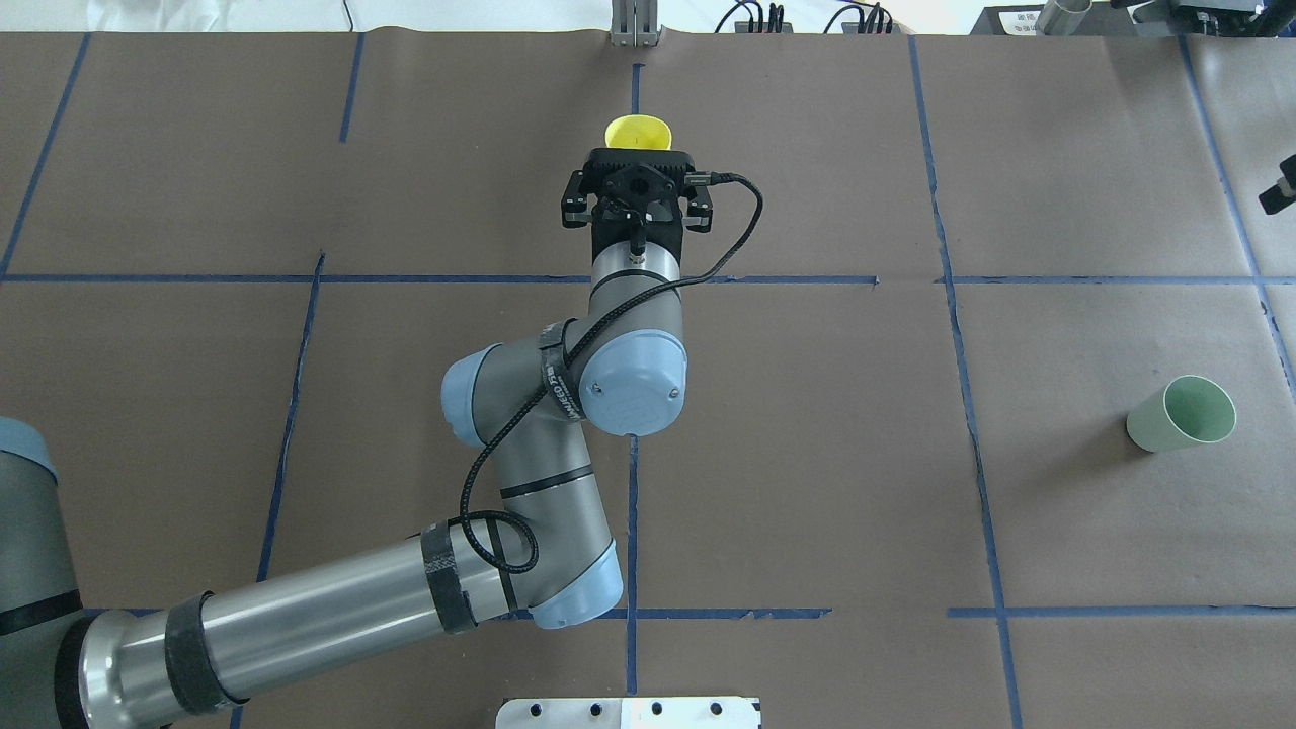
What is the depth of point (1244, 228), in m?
0.931
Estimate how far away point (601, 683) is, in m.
0.733
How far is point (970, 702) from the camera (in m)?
0.730
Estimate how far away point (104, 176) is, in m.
0.940
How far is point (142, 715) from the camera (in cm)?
46.0
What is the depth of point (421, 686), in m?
0.731
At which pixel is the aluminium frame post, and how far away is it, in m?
(633, 22), 0.991 m
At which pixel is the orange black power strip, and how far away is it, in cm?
(744, 18), 115.3 cm
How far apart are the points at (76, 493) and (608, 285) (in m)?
0.690
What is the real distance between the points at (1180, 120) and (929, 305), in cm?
47.9
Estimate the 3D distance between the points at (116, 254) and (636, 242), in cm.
75.6
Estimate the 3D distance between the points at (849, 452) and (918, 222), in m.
0.332
